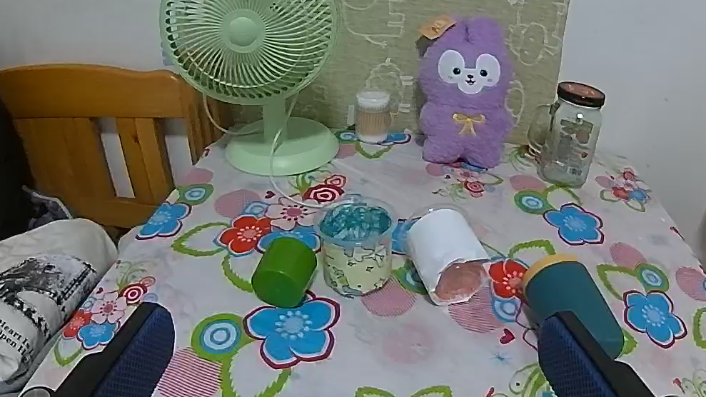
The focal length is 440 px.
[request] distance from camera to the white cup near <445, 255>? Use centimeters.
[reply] 38 cm
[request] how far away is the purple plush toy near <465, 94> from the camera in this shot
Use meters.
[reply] 0.61 m
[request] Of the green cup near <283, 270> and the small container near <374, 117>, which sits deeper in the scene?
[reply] the small container
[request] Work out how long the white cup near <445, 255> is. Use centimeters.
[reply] 9 cm
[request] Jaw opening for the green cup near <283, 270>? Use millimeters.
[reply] 52 mm
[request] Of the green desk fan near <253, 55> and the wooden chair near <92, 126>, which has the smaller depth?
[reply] the green desk fan
